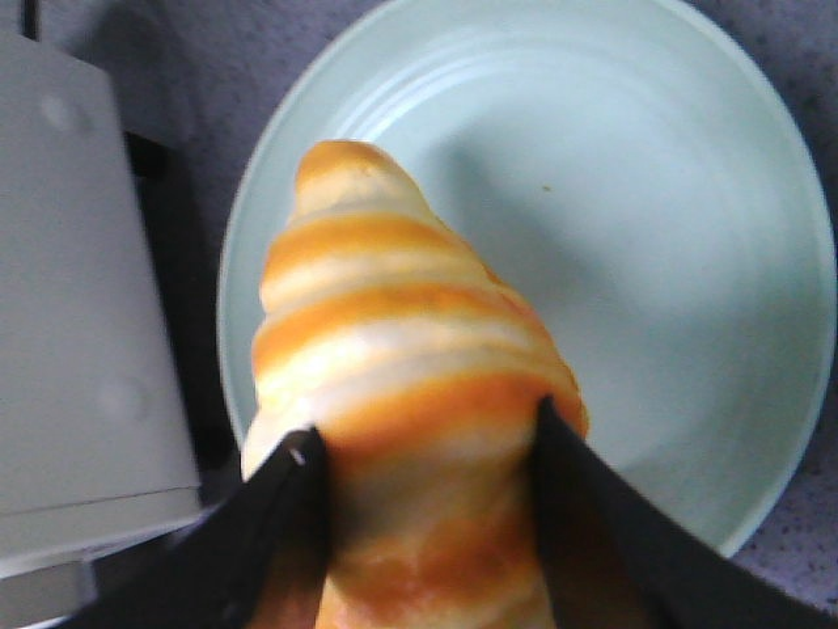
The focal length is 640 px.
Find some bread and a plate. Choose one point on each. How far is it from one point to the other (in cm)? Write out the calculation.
Bread: at (394, 343), depth ≈ 11.2 cm
Plate: at (606, 147), depth ≈ 19.3 cm
Difference in the image plane ≈ 8.1 cm
Depth difference = 19.3 - 11.2 = 8.1 cm
Distance = √(difference in the image plane² + depth difference²) = √(8.1² + 8.1²) = 11.5 cm
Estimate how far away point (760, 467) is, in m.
0.151
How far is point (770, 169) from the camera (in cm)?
15.9
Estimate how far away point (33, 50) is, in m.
0.257
